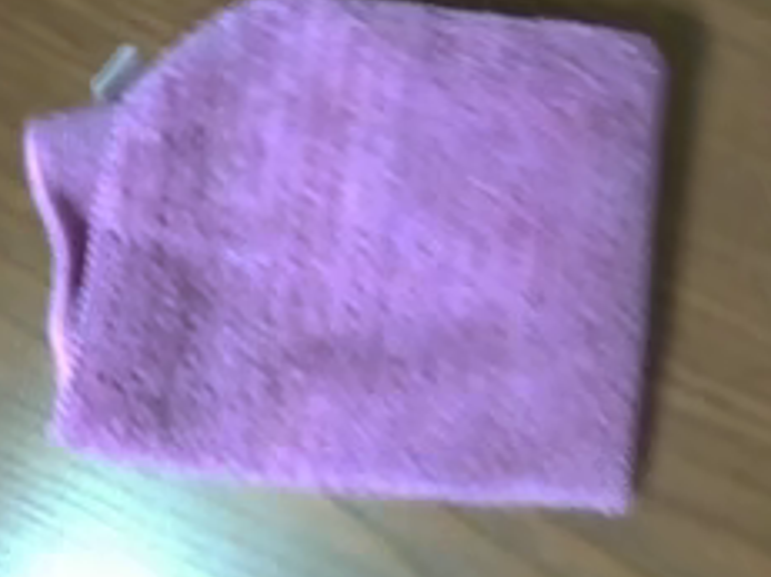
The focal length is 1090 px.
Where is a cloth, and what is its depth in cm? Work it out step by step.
Location: (348, 211)
Endpoints: (44, 220), (650, 265)
Apparent size = √((650 - 44)² + (265 - 220)²) = 608 px
True size ≈ 15.2 cm
Depth = focal length × true size / apparent size = 1090 × 15.2 / 608 = 27.2 cm
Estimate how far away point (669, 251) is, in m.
0.31
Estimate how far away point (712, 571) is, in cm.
30.7
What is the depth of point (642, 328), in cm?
28.7
